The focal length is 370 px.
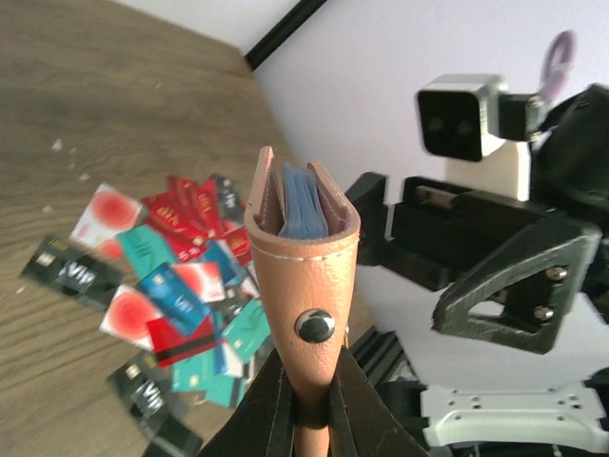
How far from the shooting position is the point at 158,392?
39.2 centimetres

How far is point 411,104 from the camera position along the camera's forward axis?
2.481ft

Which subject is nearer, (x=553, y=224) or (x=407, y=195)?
(x=553, y=224)

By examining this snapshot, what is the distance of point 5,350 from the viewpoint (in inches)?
12.26

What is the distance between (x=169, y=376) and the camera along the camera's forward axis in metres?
0.409

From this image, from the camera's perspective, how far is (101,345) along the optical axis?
1.215 feet

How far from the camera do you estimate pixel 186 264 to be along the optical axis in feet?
1.600

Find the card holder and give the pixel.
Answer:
(304, 238)

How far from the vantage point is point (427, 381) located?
32.53 inches

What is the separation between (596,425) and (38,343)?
1.849 feet

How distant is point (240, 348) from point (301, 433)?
43.5cm

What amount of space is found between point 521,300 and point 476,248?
47 millimetres

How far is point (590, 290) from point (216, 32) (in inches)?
32.09

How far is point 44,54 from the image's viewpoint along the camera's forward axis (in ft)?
1.522

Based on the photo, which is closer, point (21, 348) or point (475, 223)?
point (475, 223)

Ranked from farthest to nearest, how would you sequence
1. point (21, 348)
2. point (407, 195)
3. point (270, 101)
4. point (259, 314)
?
point (270, 101) → point (259, 314) → point (21, 348) → point (407, 195)

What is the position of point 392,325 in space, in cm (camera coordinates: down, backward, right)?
(21.2, -84.5, 19.1)

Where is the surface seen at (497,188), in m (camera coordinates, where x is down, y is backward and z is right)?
(-0.026, -0.223, 0.114)
